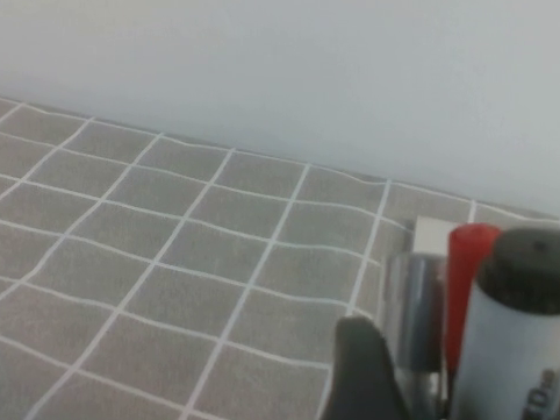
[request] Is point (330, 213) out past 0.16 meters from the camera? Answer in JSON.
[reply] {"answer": true}
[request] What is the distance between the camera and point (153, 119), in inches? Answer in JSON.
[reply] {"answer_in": 18.1}
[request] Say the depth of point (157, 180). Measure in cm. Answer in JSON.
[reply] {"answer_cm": 40.2}
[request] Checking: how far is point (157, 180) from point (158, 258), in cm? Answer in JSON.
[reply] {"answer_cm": 7.4}
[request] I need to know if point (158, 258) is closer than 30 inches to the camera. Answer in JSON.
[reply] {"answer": true}
